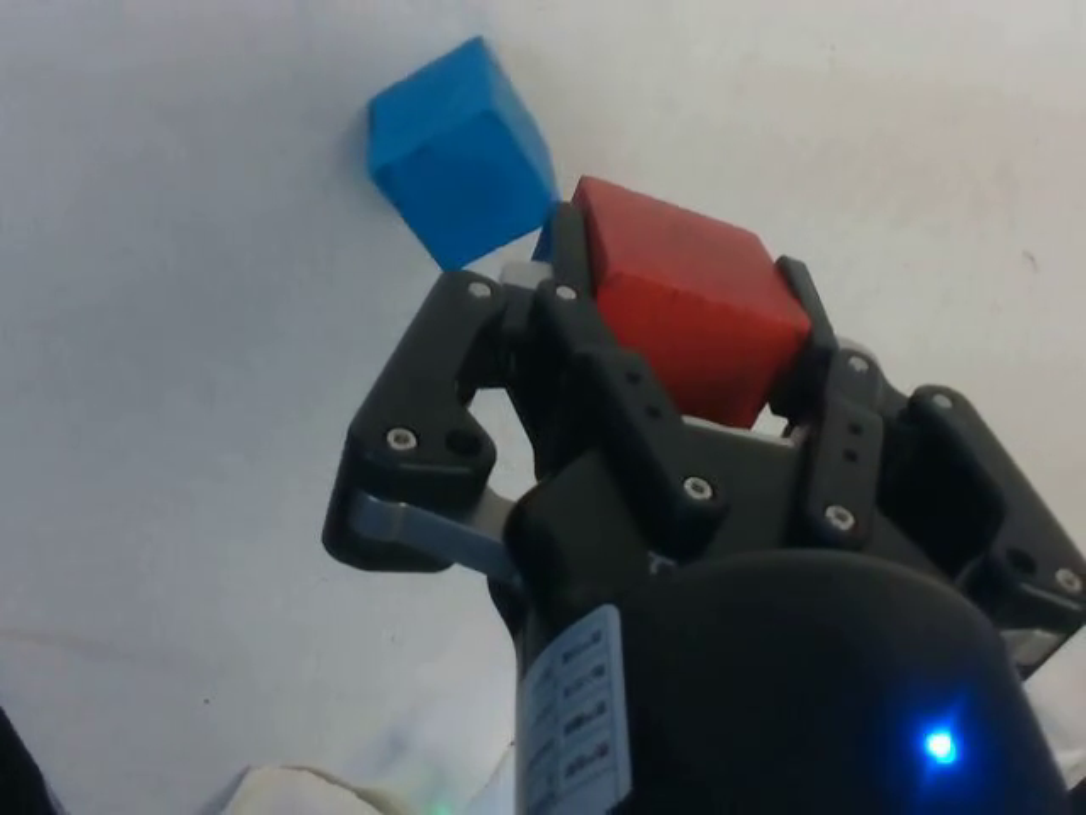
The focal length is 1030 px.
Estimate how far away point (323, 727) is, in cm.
68.5
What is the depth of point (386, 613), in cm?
60.4
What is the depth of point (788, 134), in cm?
40.5
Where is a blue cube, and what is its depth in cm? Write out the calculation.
Location: (459, 157)
Edge pixels: (410, 76), (508, 242)
Size in the image = sqrt((508 - 410)^2 + (242 - 76)^2) = 193 px
Actual size: about 6.8 cm
Distance = focal length * actual size / size in the image = 1030 * 6.8 / 193 = 36.3 cm
